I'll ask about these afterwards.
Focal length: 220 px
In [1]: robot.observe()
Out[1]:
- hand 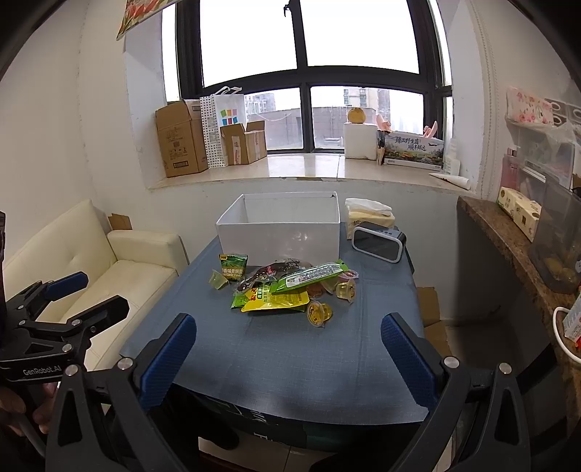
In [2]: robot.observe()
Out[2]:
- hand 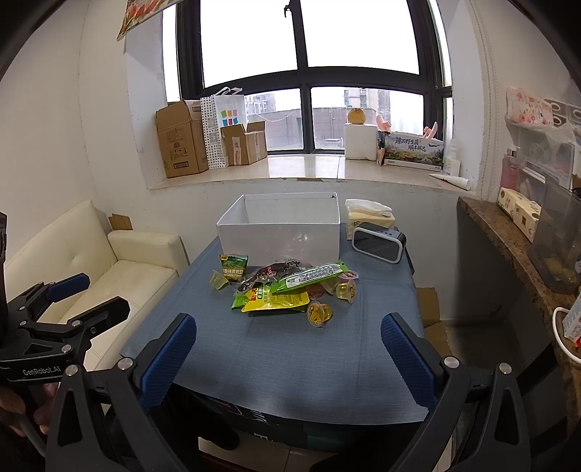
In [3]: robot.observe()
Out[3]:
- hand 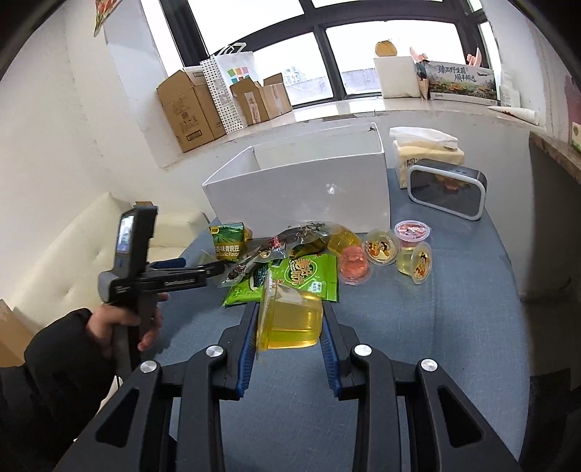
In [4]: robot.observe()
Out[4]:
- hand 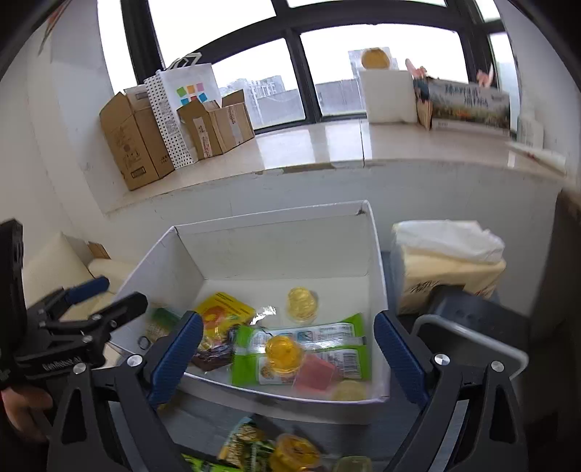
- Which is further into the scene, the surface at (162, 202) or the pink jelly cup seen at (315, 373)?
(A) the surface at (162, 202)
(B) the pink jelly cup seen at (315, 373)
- (A) the surface at (162, 202)
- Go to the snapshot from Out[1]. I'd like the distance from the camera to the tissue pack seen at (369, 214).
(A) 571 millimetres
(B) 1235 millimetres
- (A) 571 millimetres
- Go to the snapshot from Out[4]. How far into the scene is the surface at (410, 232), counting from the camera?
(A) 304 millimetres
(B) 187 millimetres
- (B) 187 millimetres
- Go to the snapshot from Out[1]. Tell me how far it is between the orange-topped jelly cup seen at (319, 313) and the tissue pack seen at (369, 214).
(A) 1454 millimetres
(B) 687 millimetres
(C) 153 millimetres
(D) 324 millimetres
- (D) 324 millimetres
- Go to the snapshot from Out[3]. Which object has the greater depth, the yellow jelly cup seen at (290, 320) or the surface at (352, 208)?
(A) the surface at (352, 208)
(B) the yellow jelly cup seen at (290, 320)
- (A) the surface at (352, 208)
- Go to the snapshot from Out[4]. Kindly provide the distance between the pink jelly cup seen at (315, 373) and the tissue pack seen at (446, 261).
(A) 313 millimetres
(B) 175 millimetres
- (B) 175 millimetres
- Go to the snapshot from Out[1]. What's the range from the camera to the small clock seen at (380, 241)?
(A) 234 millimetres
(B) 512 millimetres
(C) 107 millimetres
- (B) 512 millimetres
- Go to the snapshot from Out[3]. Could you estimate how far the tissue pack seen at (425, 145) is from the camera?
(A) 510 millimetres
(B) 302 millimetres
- (B) 302 millimetres
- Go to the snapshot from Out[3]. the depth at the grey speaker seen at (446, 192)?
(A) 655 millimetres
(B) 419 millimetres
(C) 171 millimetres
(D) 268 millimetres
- (D) 268 millimetres
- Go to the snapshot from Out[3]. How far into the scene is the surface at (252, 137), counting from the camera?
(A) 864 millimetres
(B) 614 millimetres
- (B) 614 millimetres
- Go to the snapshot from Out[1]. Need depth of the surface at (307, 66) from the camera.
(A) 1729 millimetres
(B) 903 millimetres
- (B) 903 millimetres
